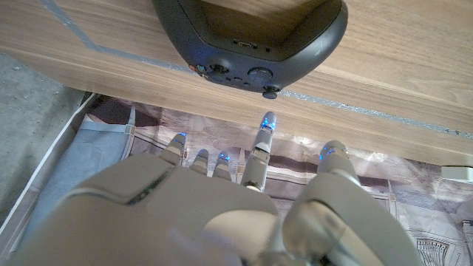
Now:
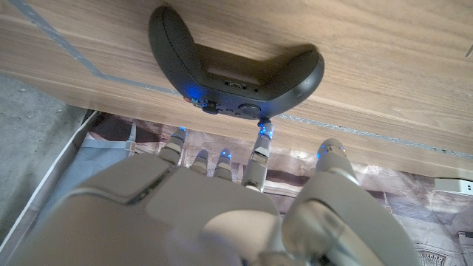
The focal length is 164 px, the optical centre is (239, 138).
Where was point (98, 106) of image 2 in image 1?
[96, 87]
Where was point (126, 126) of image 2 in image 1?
[124, 109]
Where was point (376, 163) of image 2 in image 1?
[381, 150]
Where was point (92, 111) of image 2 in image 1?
[90, 93]
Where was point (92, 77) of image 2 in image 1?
[85, 50]
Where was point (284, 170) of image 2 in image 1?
[287, 155]
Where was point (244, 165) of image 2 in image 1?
[246, 152]
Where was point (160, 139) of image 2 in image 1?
[160, 123]
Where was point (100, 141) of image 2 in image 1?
[99, 124]
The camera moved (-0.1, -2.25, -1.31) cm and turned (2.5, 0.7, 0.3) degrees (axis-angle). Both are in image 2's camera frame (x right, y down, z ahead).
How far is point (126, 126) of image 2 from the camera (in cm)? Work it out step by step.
In image 1: (124, 109)
Lens distortion: small
Without the rotation = (124, 109) rotated by (-2.5, -0.7, -0.3) degrees = (122, 117)
Parallax in y = 117 - 126 = -9 px, too small to triangulate
Depth by eye ≈ 52.1 cm
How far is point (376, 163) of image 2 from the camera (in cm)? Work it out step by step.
In image 1: (381, 150)
Lens distortion: small
Without the rotation = (381, 150) rotated by (-2.5, -0.7, -0.3) degrees = (378, 156)
Parallax in y = 156 - 163 = -7 px, too small to triangulate
Depth by eye ≈ 57.6 cm
